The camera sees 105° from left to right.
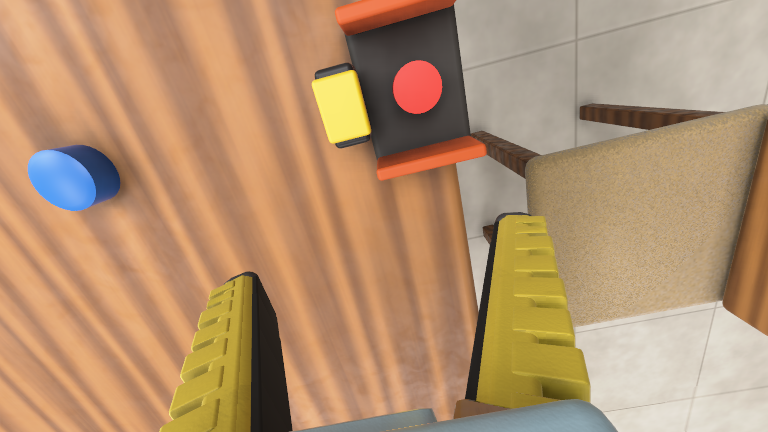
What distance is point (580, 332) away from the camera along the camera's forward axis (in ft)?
4.46

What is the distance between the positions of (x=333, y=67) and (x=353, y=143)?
0.173 feet

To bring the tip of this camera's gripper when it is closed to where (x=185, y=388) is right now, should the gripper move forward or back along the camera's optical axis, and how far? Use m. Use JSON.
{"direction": "back", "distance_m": 0.061}

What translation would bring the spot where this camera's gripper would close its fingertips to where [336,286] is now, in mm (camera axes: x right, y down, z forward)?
(-52, 56, 203)

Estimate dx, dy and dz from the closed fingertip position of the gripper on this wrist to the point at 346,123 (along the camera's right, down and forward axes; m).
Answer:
(-0.024, -0.091, 0.073)

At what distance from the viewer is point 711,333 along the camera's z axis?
1363mm

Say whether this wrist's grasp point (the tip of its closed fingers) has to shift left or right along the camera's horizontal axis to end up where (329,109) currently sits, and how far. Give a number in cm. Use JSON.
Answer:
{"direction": "left", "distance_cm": 3.6}

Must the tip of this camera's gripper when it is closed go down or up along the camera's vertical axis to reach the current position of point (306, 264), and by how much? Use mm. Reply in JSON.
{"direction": "down", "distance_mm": 29}

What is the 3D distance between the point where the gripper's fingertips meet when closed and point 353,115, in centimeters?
12.1

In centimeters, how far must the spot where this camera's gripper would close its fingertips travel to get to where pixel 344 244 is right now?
18.6

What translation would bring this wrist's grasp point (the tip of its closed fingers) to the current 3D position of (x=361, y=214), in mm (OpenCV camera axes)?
(-21, -27, 168)

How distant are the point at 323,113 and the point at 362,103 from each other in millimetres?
28

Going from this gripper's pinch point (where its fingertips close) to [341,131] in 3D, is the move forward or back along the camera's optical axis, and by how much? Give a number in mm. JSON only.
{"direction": "forward", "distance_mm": 75}

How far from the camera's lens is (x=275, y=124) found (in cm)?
27.1

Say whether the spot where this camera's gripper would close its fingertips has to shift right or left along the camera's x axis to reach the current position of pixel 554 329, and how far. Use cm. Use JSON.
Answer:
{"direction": "right", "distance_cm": 4.0}

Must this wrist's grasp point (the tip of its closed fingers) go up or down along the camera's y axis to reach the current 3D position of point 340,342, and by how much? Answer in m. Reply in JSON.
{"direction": "down", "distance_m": 0.134}

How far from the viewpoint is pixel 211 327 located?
0.328 ft

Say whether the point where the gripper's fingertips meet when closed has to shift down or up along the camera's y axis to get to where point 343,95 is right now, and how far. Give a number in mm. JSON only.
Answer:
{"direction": "up", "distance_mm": 108}

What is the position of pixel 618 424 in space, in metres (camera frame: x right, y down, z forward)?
(1.274, 1.133, 1.615)

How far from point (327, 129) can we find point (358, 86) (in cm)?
3.7
